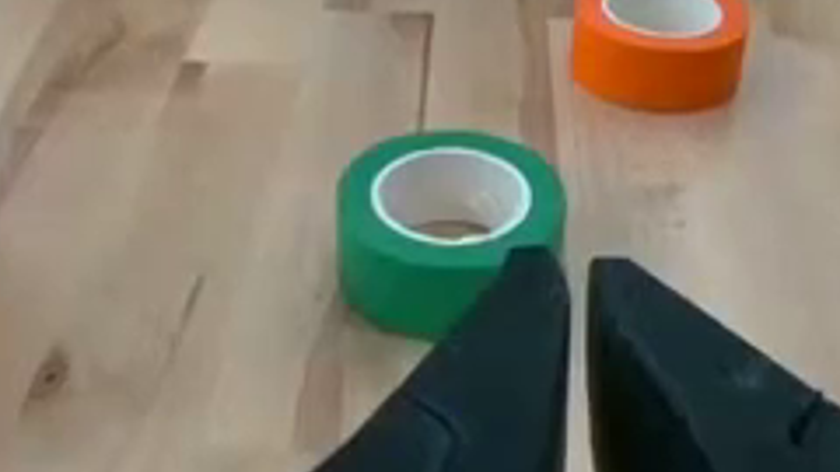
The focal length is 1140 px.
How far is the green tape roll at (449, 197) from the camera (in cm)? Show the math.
Real span ≈ 5.6 cm
Opposite edges: (341, 236), (561, 236)
Span in the image = 561 - 341 = 220 px
Depth = focal length · real span / span in the image = 1140 · 5.6 / 220 = 29.0 cm
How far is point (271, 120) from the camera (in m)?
0.375
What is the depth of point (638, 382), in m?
0.082
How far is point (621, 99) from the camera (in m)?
0.391
